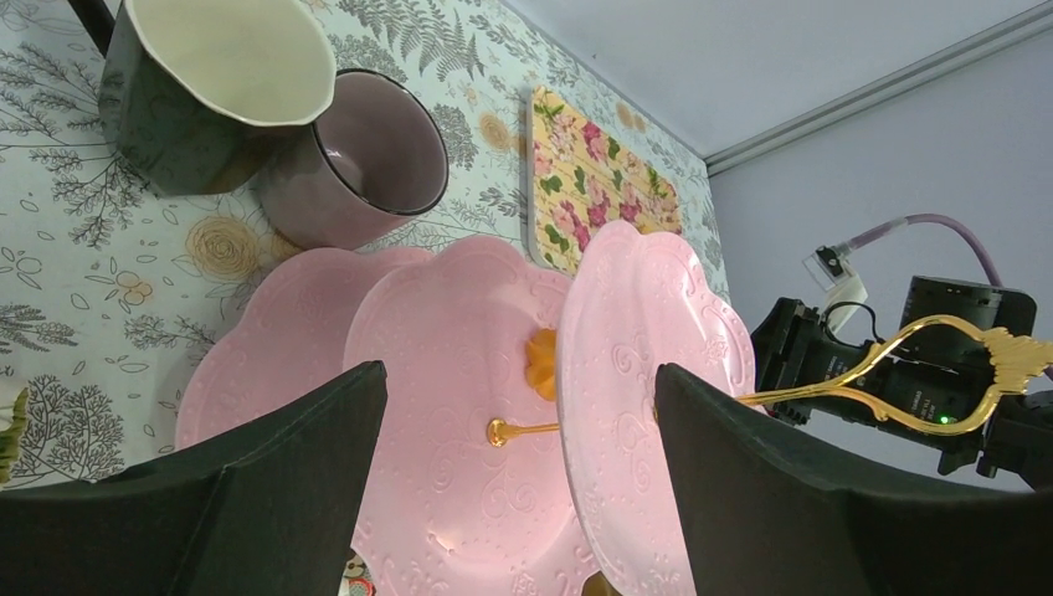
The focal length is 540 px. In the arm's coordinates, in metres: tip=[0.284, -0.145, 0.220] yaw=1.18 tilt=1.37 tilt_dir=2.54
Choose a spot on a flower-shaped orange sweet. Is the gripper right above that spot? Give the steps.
Flower-shaped orange sweet: at (539, 338)
Going straight down, the gripper lands at: (247, 448)
Offset right in the image ≈ 0.107 m
Offset up in the image ≈ 0.061 m
Image right, in the arm's axes = (cos(yaw), sin(yaw)) = (cos(1.18), sin(1.18)) = (0.381, 0.925)
Image up, in the arm's axes = (-sin(yaw), cos(yaw)) = (-0.925, 0.381)
Move = offset right × image right + offset up × image up = 0.107 × (0.381, 0.925) + 0.061 × (-0.925, 0.381) = (-0.016, 0.122) m
New position = tip + move = (0.284, -0.145) + (-0.016, 0.122) = (0.268, -0.023) m
Distance to move = √((-0.016)² + 0.122²) = 0.123 m
Lined up (within 0.02 m)? 0.123 ≥ 0.02, so no
